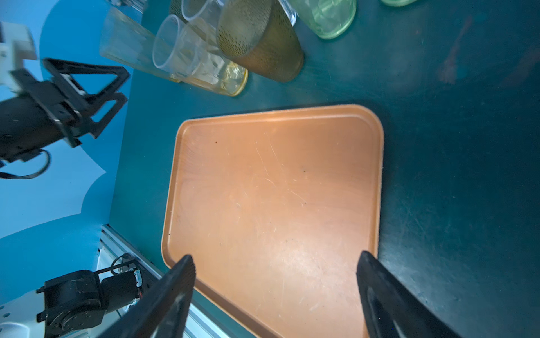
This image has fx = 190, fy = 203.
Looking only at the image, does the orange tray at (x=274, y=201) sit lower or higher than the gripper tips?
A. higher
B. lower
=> A. higher
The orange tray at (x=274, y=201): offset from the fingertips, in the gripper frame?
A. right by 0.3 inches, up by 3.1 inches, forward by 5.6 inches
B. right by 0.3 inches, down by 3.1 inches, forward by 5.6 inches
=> B. right by 0.3 inches, down by 3.1 inches, forward by 5.6 inches
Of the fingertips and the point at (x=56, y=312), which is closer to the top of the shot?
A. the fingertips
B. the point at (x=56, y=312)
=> A. the fingertips
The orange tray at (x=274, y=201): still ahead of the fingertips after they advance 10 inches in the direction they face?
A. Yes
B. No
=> B. No
